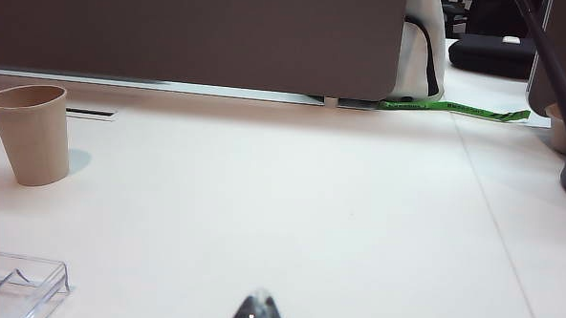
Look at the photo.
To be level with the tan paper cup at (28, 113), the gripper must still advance 0.316m.
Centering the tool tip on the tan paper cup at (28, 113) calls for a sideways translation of 0.272m left.
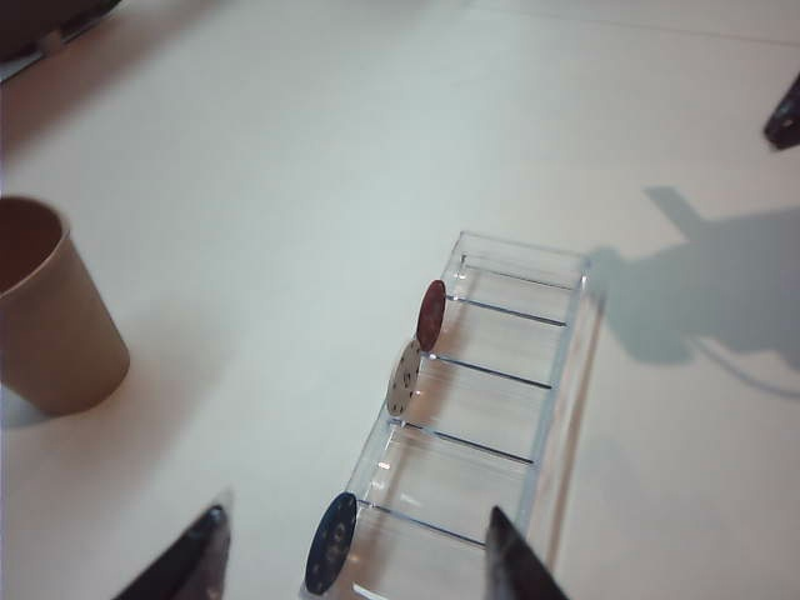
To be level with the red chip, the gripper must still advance 0.188m.
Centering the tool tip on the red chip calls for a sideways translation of 0.018m right.
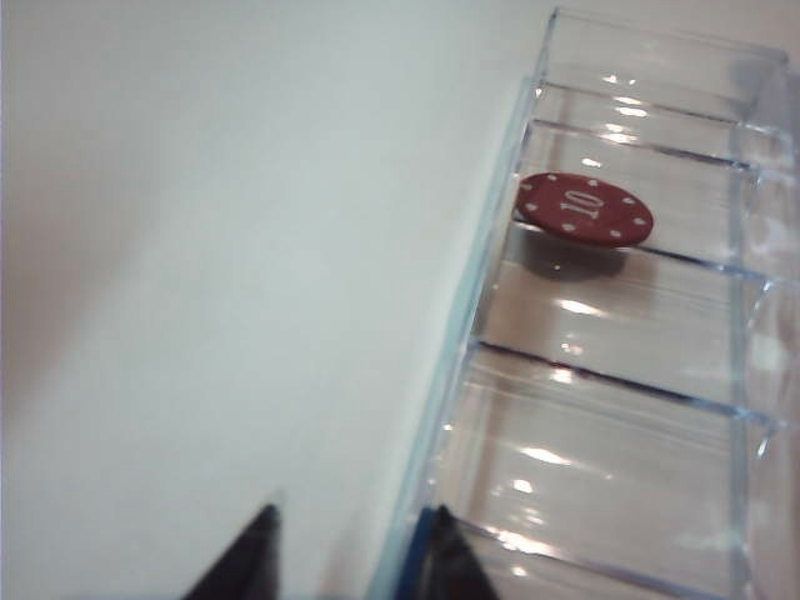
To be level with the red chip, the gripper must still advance 0.085m.
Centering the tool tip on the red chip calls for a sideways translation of 0.056m right.
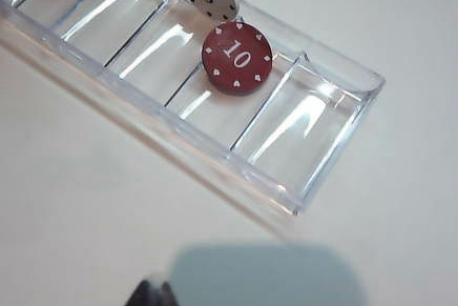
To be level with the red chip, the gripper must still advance 0.166m.
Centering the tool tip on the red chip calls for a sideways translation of 0.025m right.
